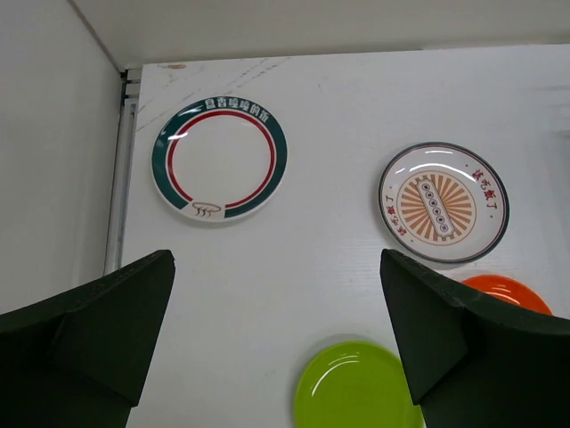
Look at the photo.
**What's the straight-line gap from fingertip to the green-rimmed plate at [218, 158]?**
39.9 cm

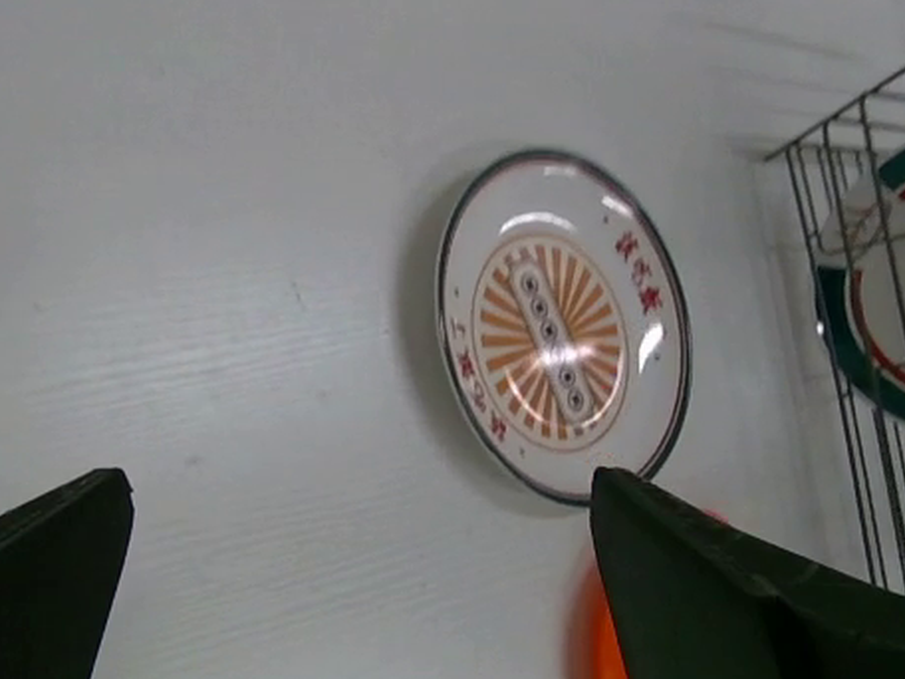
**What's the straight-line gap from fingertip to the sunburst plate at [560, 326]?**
27.1 cm

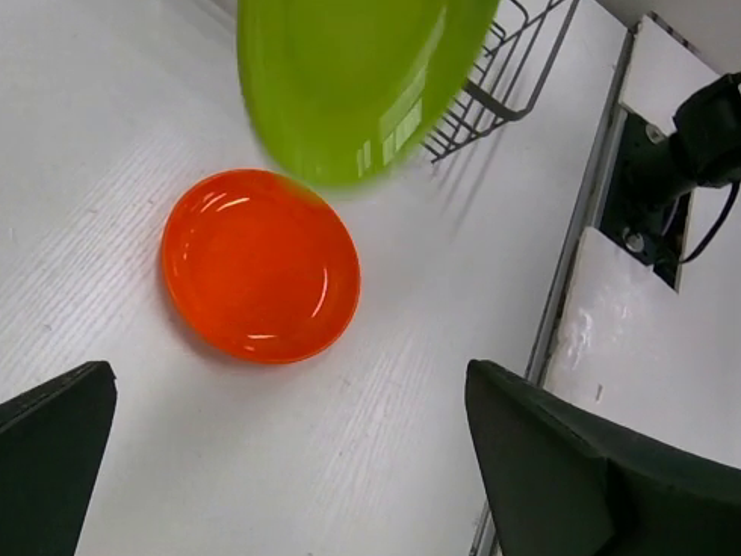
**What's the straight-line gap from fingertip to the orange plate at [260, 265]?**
29.3 cm

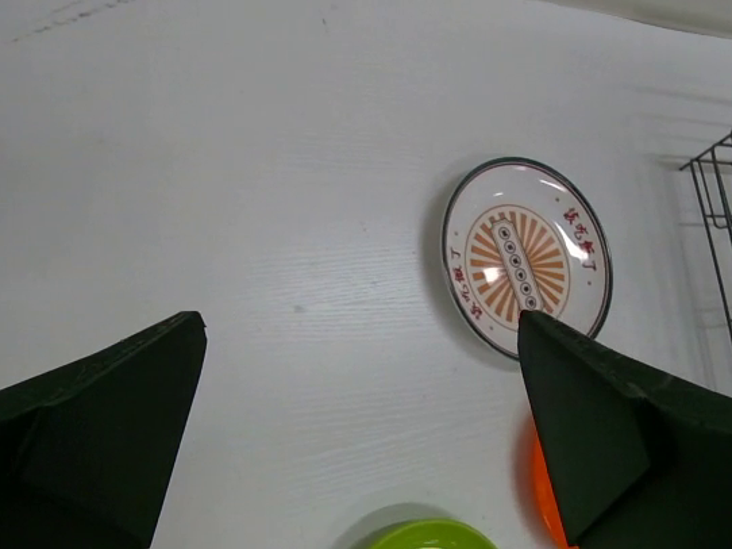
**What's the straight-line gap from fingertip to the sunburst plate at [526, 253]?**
34.0 cm

